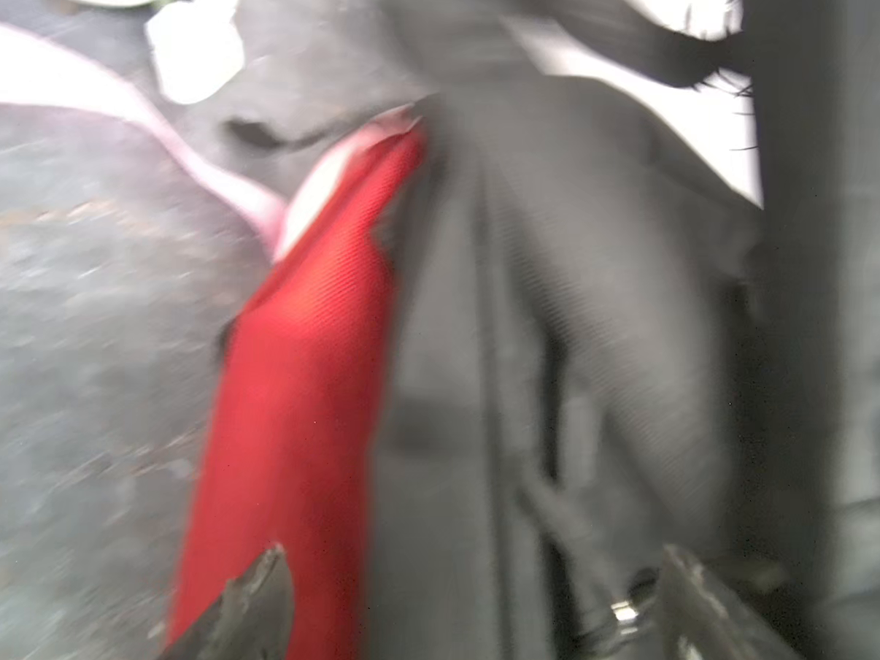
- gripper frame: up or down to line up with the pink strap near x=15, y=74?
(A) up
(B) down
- A
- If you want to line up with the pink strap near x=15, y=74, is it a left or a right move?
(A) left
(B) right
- A
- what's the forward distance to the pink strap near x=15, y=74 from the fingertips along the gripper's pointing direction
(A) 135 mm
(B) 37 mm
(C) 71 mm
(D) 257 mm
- A
